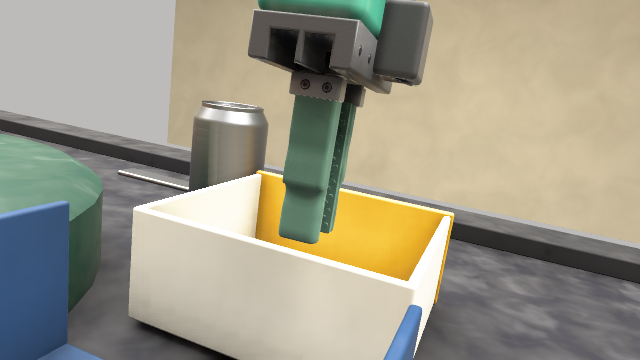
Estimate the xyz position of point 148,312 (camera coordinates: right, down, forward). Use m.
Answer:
(-0.118, 0.091, 0.311)

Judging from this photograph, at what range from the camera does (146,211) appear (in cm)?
29.9

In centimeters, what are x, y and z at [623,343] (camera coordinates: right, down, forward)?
(26.4, 14.2, 39.3)

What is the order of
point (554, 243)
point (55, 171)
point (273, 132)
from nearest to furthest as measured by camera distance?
point (55, 171) → point (554, 243) → point (273, 132)

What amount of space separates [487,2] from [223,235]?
4.268m

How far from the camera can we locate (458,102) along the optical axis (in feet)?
13.627

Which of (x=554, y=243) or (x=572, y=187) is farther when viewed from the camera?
(x=572, y=187)

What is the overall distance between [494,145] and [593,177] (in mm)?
836

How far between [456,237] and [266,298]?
0.408 meters

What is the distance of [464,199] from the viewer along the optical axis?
426.2 centimetres

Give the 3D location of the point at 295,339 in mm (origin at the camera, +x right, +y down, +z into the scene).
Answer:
(-15, 95, 270)

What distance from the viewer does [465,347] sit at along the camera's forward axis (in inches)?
13.88

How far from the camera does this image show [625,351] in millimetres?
380

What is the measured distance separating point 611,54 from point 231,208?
4.193 meters

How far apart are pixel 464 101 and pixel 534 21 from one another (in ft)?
2.798

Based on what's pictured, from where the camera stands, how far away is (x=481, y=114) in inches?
161.22

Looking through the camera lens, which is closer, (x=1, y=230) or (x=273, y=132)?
(x=1, y=230)

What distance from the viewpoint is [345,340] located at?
25.7cm

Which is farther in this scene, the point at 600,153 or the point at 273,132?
the point at 273,132

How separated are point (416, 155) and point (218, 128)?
4064 millimetres

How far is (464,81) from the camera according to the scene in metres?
4.107

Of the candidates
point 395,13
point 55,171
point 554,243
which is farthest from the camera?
point 554,243

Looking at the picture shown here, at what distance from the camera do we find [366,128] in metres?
4.516
